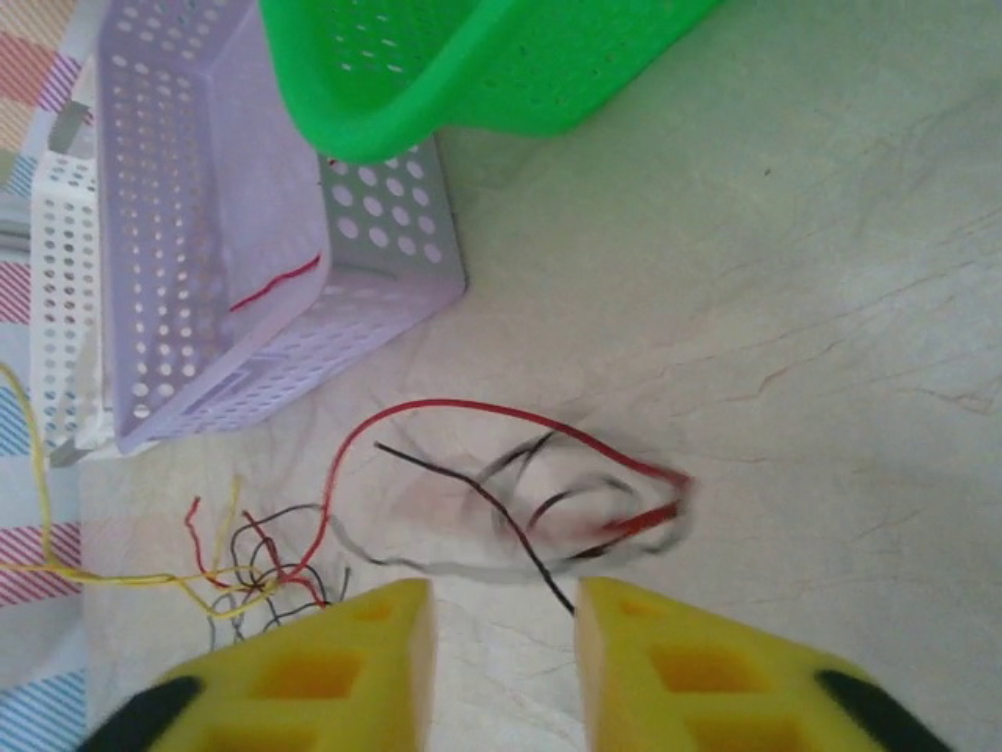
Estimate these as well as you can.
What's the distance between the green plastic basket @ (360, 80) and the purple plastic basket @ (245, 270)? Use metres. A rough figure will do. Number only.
0.26
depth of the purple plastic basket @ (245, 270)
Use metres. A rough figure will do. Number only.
0.45
